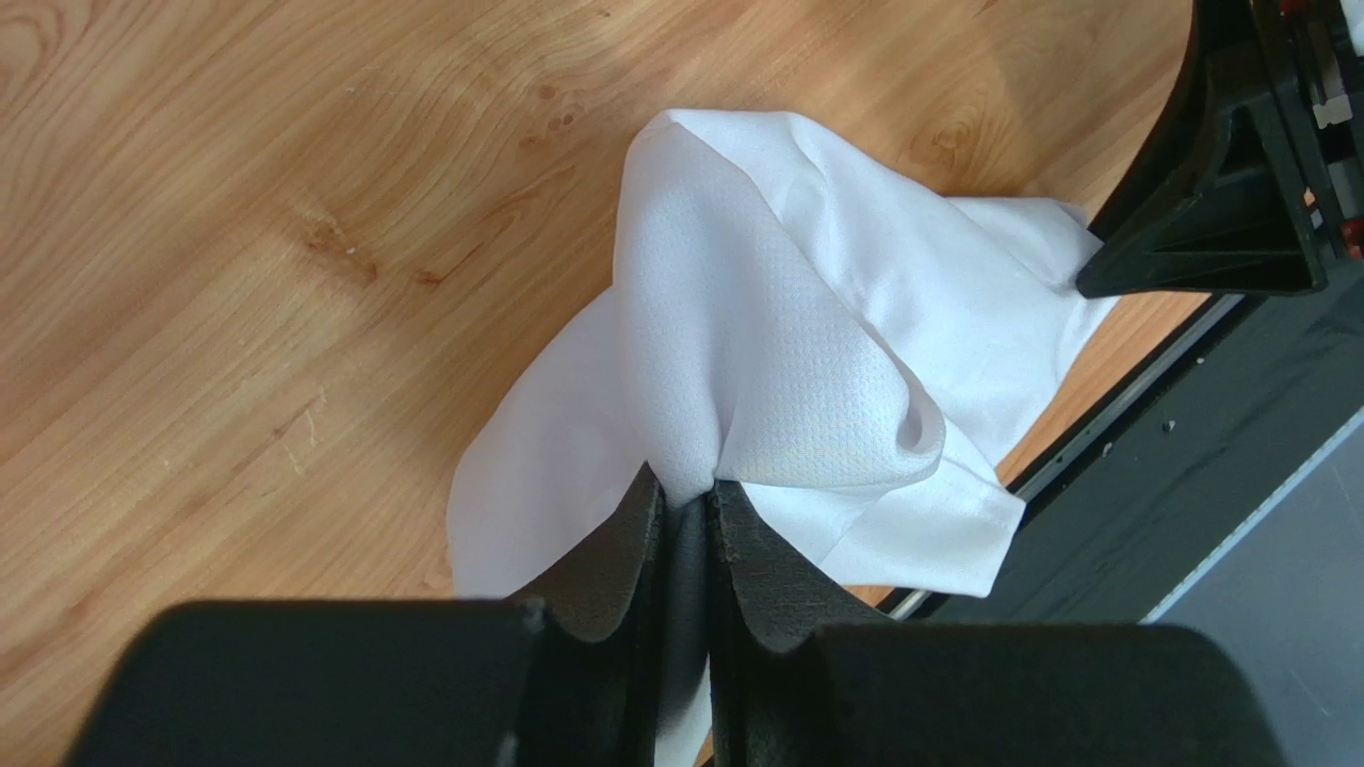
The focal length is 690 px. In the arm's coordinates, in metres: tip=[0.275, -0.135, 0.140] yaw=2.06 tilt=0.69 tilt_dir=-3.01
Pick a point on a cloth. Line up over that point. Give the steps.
Cloth: at (822, 349)
Where the gripper would land: (619, 392)
Error right in the image ≈ 0.022 m
Error up in the image ≈ 0.030 m
Image right, in the arm's axes = (cos(yaw), sin(yaw)) = (cos(2.06), sin(2.06)) = (-0.470, 0.883)
Image up, in the arm's axes = (-sin(yaw), cos(yaw)) = (-0.883, -0.470)
Move = error right × image right + error up × image up = 0.022 × (-0.470, 0.883) + 0.030 × (-0.883, -0.470) = (-0.037, 0.005) m
Target = tip + move = (0.275, -0.135) + (-0.037, 0.005) = (0.238, -0.130) m
Length of the move = √((-0.037)² + 0.005²) = 0.037 m
Already lined up (within 0.02 m)? 0.037 ≥ 0.02, so no
